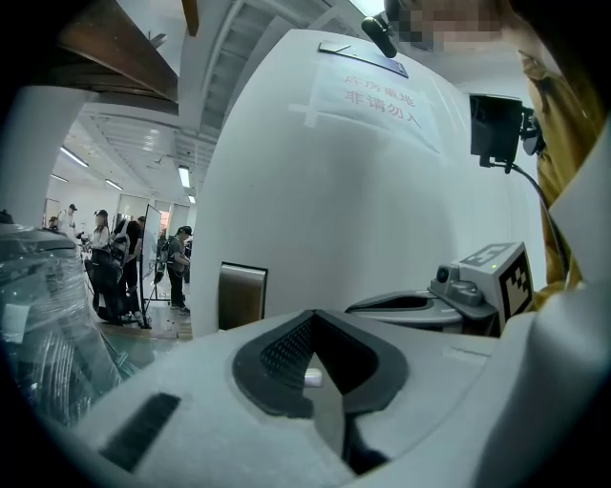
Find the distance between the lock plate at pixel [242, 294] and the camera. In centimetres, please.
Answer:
roughly 17.0 cm
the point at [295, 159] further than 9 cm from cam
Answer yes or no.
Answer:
yes
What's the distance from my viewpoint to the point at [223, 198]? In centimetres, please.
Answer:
roughly 17.4 cm
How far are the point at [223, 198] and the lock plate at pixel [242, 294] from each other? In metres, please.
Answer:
roughly 0.130 m
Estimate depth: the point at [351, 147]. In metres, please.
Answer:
roughly 0.198 m
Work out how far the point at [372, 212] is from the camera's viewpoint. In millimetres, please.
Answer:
roughly 198 mm
